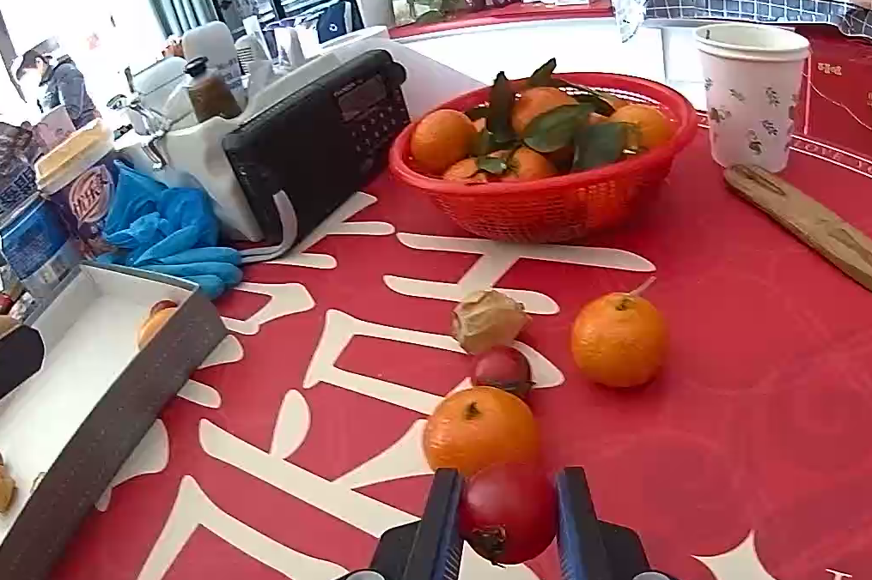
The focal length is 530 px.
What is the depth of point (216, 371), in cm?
25.5
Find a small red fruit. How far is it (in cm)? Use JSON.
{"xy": [508, 510], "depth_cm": 10.4}
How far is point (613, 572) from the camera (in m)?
0.08
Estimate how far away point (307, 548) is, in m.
0.17
